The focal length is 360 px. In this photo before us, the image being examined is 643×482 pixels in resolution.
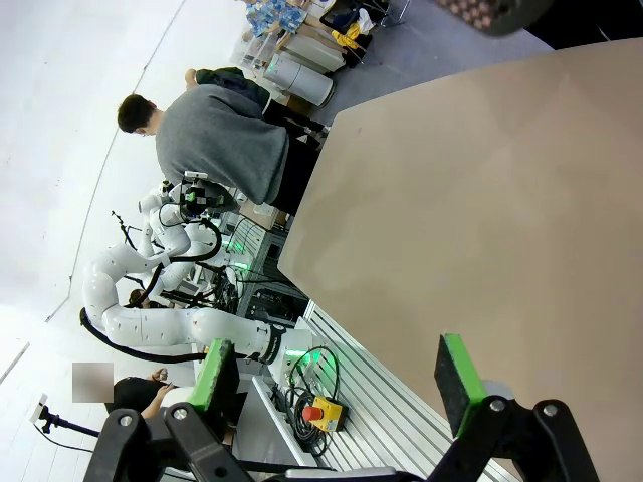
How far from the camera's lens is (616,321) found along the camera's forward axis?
28.9cm

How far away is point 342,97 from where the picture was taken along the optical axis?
3985 millimetres

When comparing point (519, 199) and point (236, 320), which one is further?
point (236, 320)

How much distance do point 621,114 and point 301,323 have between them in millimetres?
1135

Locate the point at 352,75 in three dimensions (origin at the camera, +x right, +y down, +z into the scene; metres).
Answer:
(0.353, -2.025, 3.948)

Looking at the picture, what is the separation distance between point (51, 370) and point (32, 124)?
2.81 metres

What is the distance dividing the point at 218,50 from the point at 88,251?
2.91 meters

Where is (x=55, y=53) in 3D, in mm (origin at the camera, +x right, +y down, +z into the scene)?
(-3098, -2259, 2967)

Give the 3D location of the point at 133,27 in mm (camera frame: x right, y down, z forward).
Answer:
(-2174, -2535, 3241)

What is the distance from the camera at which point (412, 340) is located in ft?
1.87

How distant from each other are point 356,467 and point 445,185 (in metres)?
0.68

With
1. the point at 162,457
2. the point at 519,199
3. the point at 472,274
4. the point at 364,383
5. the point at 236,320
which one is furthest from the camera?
the point at 236,320

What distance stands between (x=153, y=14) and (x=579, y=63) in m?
4.43

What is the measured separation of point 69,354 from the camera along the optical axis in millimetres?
3323

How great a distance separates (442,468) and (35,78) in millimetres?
4892

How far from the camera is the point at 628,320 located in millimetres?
276

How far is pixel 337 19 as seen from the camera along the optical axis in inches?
133.21

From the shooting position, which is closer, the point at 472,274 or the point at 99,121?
the point at 472,274

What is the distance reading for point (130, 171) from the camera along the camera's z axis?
381.0 cm

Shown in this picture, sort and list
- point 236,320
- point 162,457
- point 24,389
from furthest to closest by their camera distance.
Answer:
point 24,389 → point 236,320 → point 162,457

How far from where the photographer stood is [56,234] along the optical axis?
3.67m

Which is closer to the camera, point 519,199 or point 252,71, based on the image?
point 519,199

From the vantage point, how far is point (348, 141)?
1076 millimetres
